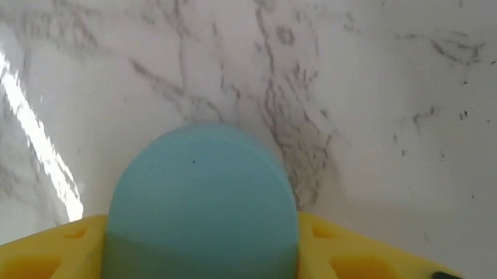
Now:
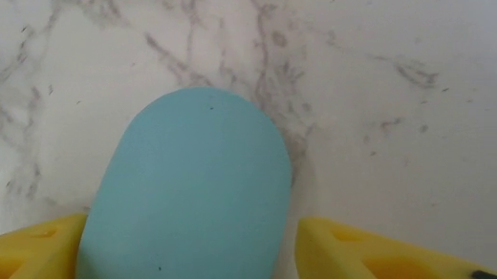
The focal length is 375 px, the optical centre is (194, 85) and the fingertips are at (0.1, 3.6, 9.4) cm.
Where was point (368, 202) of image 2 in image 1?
[398, 205]
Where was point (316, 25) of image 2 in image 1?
[329, 8]
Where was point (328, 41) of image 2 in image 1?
[345, 26]
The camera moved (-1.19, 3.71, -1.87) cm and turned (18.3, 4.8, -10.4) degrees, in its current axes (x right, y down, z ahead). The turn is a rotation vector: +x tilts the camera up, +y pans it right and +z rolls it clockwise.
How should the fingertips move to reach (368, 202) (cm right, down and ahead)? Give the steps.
Same point in image 1: (398, 205)
Lens distortion: small
Without the rotation = (398, 205) rotated by (-18.3, -4.8, 10.4) degrees = (353, 389)
Shift in y = 389 − 202 = 187 px
Pixels from centre = 389 − 85 = 304 px
Depth = (focal length × move down − pixels from centre × move ahead) ÷ shift = (375 × 3.71 − 304 × (-1.87)) ÷ 187 = (1391.25 − (-568.48)) ÷ 187 = 1959.73 ÷ 187 = 10.5 cm
Right of the camera = (x − centre x) × depth ÷ focal length = (368 − 194) × 10.5 ÷ 375 = 4.9 cm
Down from the camera = (y − centre y) × depth ÷ focal length = (202 − 85) × 10.5 ÷ 375 = 3.3 cm
Offset = (right, down, depth) − fingertips = (4.9, 3.3, 10.5) − (0.1, 3.6, 9.4) = (4.8, -0.3, 1.1) cm
Would closing now pinch that exact spot? maybe
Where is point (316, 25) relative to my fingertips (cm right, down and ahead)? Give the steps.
Same point in image 1: (329, 8)
Lens distortion: small
Without the rotation = (329, 8) rotated by (-18.3, -4.8, 10.4) degrees = (294, 151)
Shift in y = 151 − 25 = 126 px
Pixels from centre = 151 − 85 = 66 px
Depth = (focal length × move down − pixels from centre × move ahead) ÷ shift = (375 × 3.71 − 66 × (-1.87)) ÷ 126 = (1391.25 − (-123.42)) ÷ 126 = 1514.67 ÷ 126 = 12.0 cm
Right of the camera = (x − centre x) × depth ÷ focal length = (316 − 194) × 12.0 ÷ 375 = 3.9 cm
Down from the camera = (y − centre y) × depth ÷ focal length = (25 − 85) × 12.0 ÷ 375 = -1.9 cm
Offset = (right, down, depth) − fingertips = (3.9, -1.9, 12.0) − (0.1, 3.6, 9.4) = (3.8, -5.5, 2.6) cm
Would closing now pinch that exact spot? no
